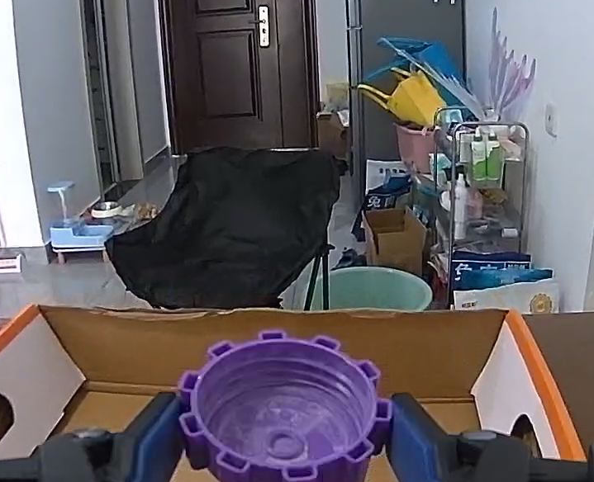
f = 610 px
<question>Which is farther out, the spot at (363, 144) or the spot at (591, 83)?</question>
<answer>The more distant is the spot at (363, 144).</answer>
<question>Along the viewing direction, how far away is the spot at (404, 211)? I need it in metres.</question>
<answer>The depth is 2.41 m.</answer>
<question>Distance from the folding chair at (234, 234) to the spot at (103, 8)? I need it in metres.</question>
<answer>Approximately 2.69 m.</answer>
